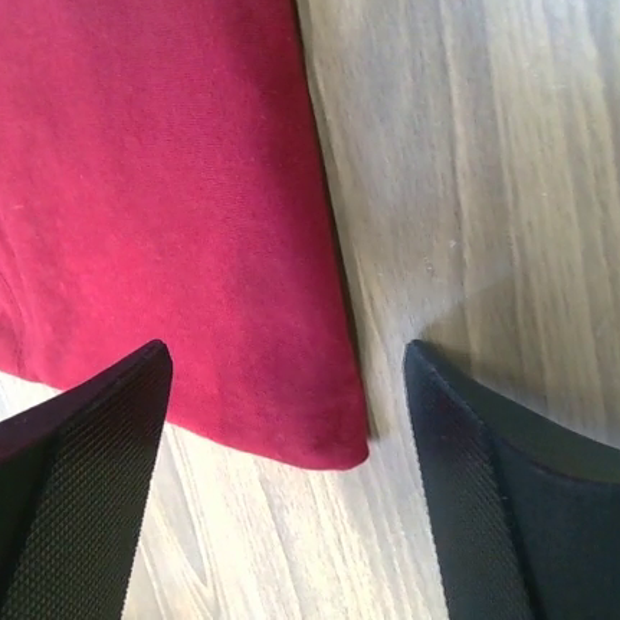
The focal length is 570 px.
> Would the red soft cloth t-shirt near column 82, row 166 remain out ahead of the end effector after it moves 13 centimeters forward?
No
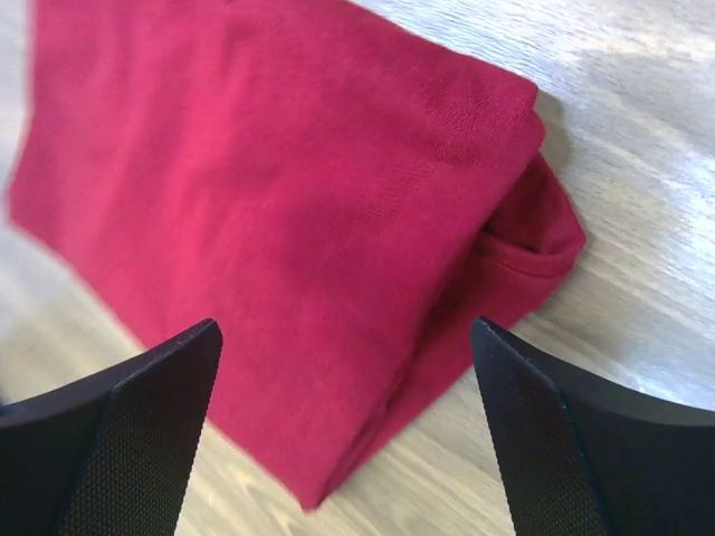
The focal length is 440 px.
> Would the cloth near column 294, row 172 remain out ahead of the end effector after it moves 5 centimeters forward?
Yes
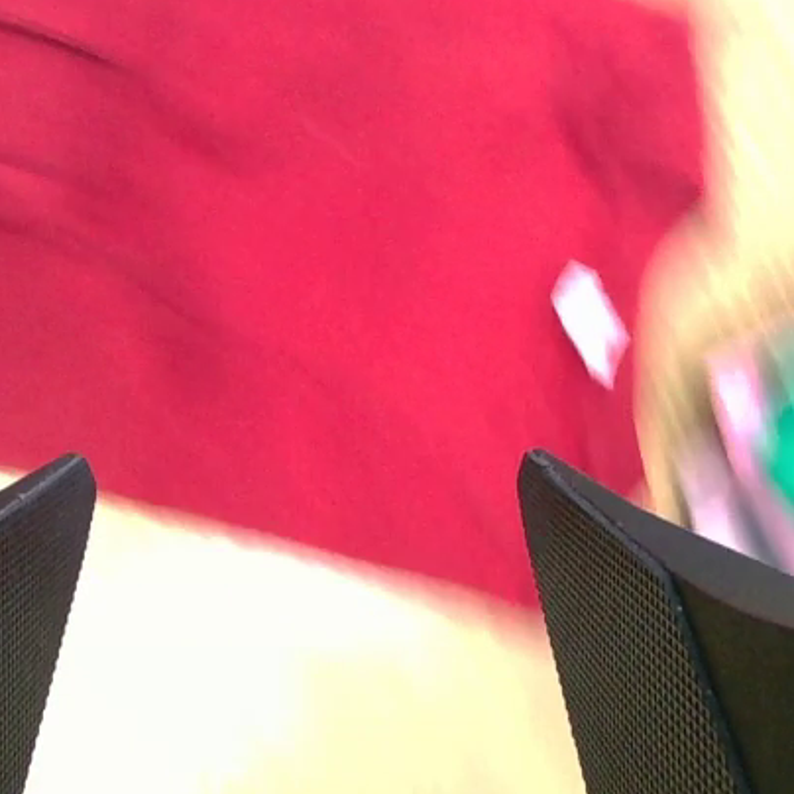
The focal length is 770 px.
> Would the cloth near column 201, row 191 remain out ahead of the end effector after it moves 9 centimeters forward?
Yes
